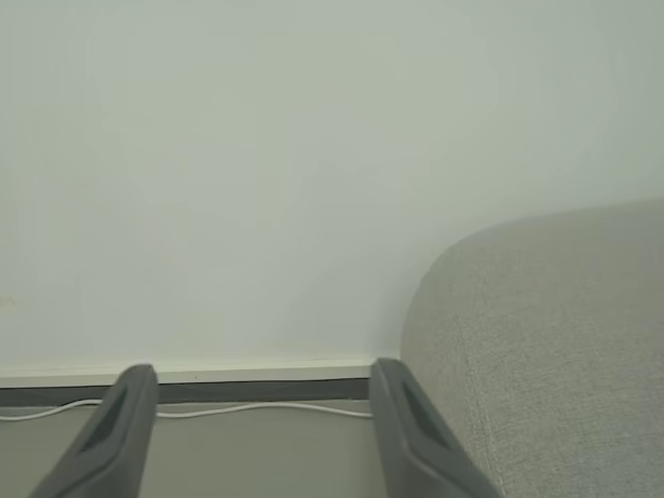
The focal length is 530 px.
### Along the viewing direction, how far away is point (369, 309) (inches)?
I'd say 27 inches.

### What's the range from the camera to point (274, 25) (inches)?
20 inches.

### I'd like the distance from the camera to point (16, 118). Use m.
It's about 0.55 meters away.

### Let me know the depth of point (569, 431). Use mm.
266 millimeters or so.

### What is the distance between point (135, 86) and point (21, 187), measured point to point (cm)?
My estimate is 20 centimeters.

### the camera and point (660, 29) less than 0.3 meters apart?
No

